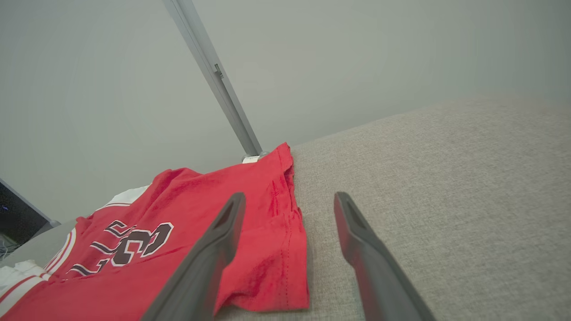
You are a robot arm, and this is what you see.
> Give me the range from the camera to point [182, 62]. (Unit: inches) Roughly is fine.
22 inches.
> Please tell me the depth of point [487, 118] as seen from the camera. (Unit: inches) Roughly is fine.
10 inches.
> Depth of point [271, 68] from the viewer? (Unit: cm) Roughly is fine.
55 centimeters.
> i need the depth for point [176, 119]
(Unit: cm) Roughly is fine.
66 centimeters.
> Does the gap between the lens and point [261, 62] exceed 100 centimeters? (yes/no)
No.
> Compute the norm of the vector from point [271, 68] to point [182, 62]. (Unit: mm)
235 millimeters.
